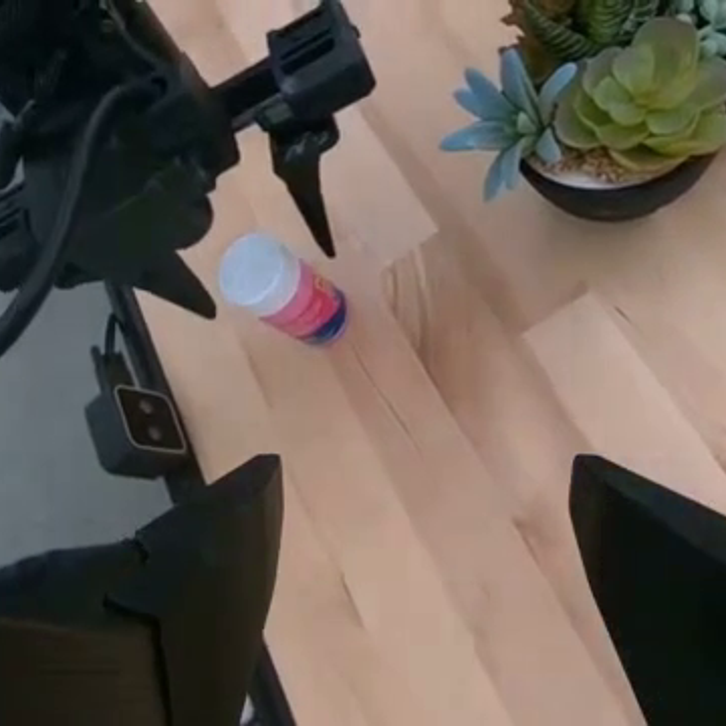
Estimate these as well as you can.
the white cap lateral offset from jaws - left by 0.067 m
camera range to the white cap - 0.320 m
